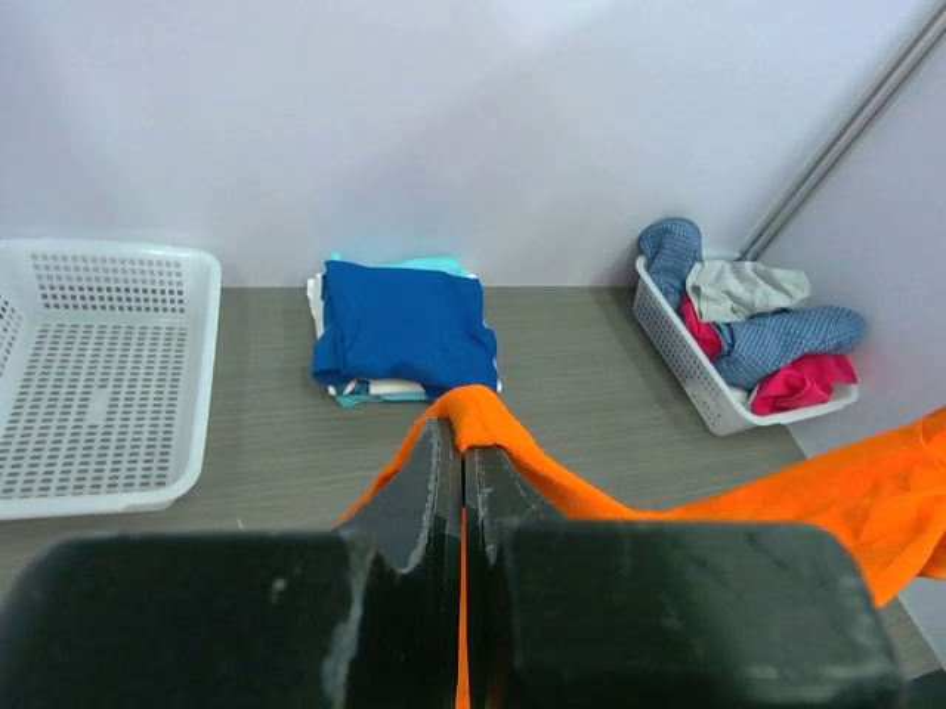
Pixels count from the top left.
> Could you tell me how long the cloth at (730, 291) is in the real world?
around 18.6 centimeters
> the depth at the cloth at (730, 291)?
92.7 centimeters from the camera.
